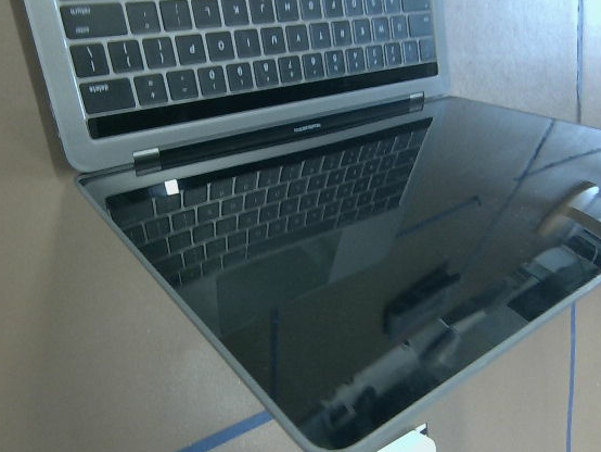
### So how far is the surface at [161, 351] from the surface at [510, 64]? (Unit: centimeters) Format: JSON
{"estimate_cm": 40.2}

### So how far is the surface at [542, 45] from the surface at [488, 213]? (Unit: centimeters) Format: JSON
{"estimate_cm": 35.4}

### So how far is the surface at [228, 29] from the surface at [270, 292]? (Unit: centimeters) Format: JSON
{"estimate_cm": 18.2}

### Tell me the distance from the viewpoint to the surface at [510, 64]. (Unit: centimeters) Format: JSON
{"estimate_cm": 48.0}

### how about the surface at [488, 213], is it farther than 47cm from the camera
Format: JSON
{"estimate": false}

